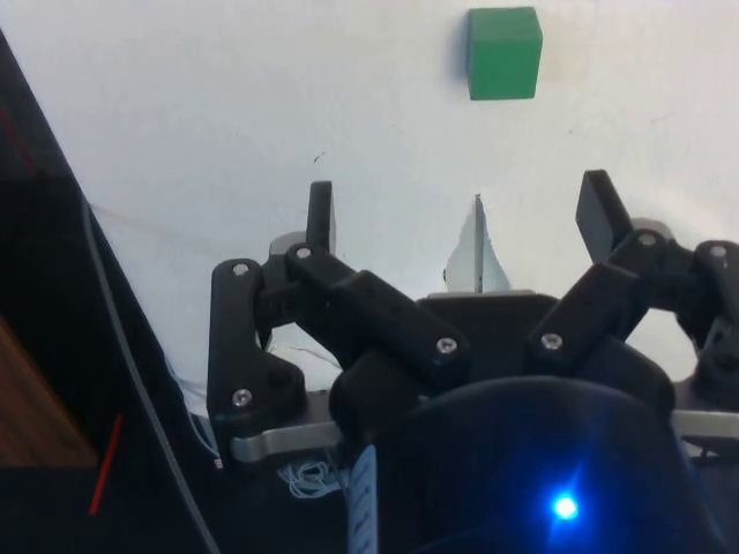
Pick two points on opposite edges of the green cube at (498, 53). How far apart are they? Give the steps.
True size ≈ 5.1 cm
Edge pixels: (468, 53), (539, 53)
Size in the image = 539 - 468 = 71 px
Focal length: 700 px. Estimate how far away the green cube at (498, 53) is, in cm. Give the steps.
Depth = focal length · true size / size in the image = 700 · 5.1 / 71 = 50.3 cm
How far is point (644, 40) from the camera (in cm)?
55.4
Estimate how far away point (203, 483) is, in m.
1.106
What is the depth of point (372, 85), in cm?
58.9
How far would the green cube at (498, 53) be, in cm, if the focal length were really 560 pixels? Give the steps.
Depth = focal length · true size / size in the image = 560 · 5.1 / 71 = 40.2 cm
